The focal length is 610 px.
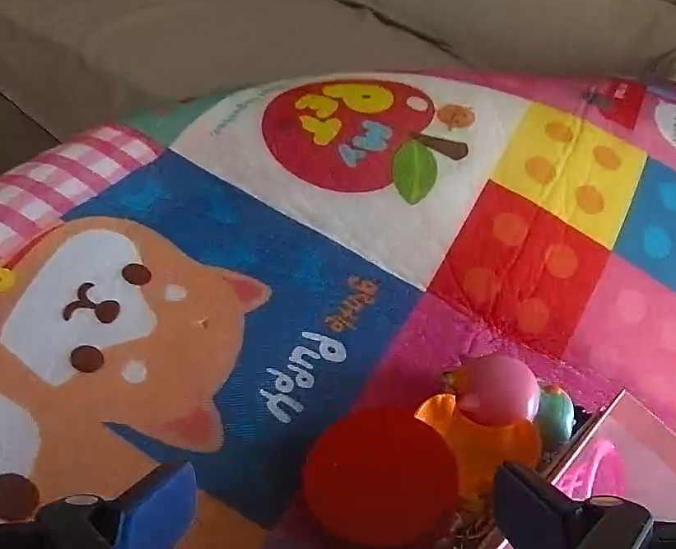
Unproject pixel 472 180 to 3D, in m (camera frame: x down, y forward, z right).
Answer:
(-0.064, 0.405, 0.090)

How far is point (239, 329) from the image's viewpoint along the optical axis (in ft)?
1.02

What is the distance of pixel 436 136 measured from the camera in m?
0.42

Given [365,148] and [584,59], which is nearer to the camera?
[365,148]

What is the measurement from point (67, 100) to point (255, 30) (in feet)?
1.00

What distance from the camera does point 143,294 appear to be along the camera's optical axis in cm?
31.1

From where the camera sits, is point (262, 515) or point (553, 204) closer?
point (262, 515)

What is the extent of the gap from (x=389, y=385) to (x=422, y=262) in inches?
4.03

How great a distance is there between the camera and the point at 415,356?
334mm

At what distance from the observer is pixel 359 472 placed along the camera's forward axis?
23.2 cm

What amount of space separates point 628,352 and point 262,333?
23.9 centimetres

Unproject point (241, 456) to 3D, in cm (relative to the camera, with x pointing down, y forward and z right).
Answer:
(7.8, 25.6, -4.2)

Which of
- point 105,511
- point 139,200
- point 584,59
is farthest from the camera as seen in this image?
point 584,59

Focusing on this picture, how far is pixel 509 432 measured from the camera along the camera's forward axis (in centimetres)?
27.1

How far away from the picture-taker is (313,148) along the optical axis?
1.352 feet

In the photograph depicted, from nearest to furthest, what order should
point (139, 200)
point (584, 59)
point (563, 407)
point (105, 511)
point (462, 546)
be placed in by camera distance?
point (105, 511) → point (462, 546) → point (563, 407) → point (139, 200) → point (584, 59)

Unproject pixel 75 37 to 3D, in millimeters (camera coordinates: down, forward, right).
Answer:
(-342, 771, -370)

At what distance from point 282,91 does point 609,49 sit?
75.8cm

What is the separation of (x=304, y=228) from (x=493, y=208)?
12.6 centimetres

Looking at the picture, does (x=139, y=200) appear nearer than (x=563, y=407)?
No

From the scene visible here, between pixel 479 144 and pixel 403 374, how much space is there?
0.18m

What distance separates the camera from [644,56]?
92.0cm

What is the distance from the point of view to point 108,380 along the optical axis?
264 millimetres
